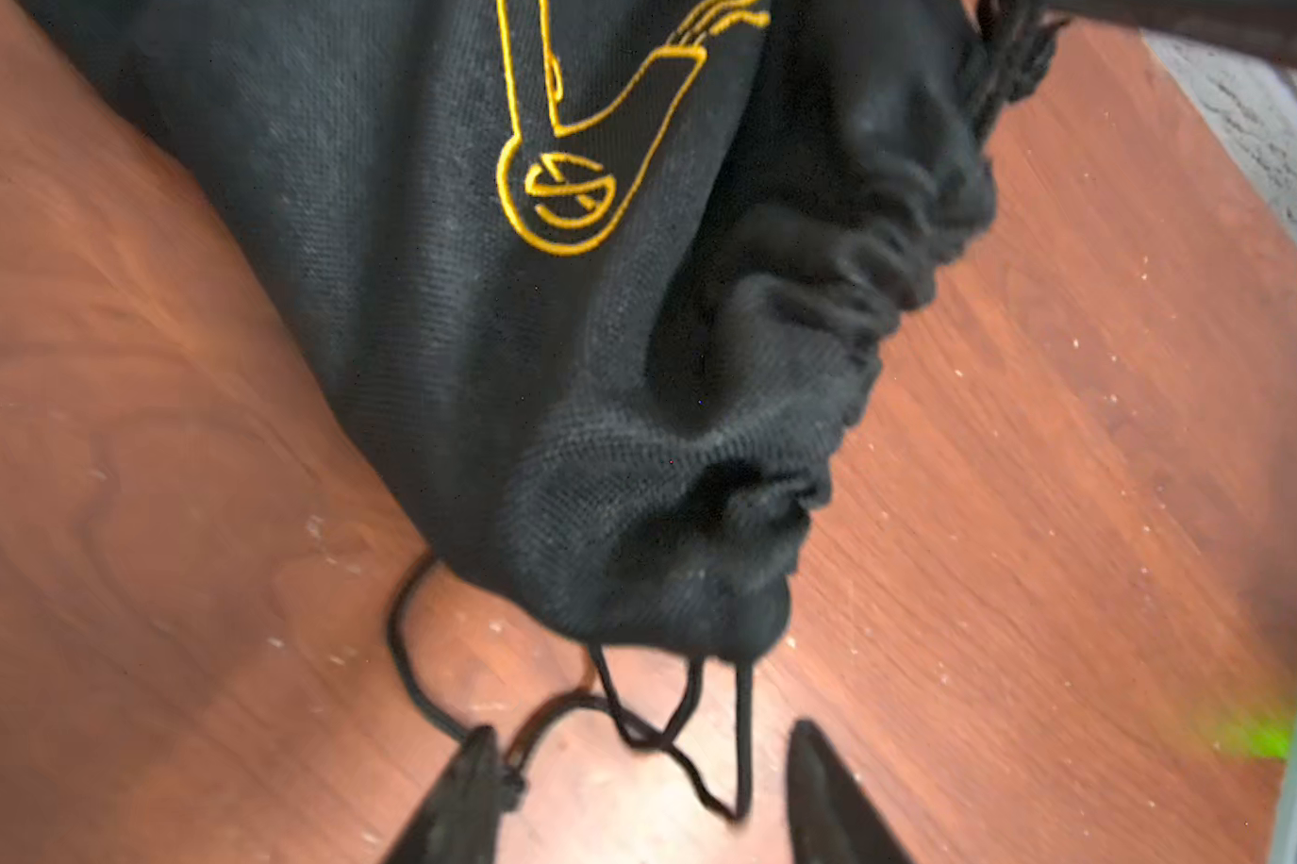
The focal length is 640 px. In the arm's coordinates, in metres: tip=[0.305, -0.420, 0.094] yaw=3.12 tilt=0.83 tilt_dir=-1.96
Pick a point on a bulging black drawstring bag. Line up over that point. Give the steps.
Bulging black drawstring bag: pixel (552, 88)
Going straight down, the gripper lands at: (539, 676)
Offset right in the picture ≈ -0.014 m (as if seen from straight overhead; perspective puts the point's pixel right of the landing spot)
Offset up in the picture ≈ 0.128 m
Picture right, in the arm's axes = (cos(yaw), sin(yaw)) = (cos(3.12), sin(3.12)) = (-1.000, 0.022)
Picture up, in the arm's axes = (-sin(yaw), cos(yaw)) = (-0.022, -1.000)
Move = offset right × picture right + offset up × picture up = -0.014 × (-1.000, 0.022) + 0.128 × (-0.022, -1.000) = (0.011, -0.128) m
New position = tip + move = (0.305, -0.420) + (0.011, -0.128) = (0.316, -0.548) m
Distance to move = √(0.011² + (-0.128)²) = 0.128 m
Already lined up (within 0.02 m)? 0.128 ≥ 0.02, so no
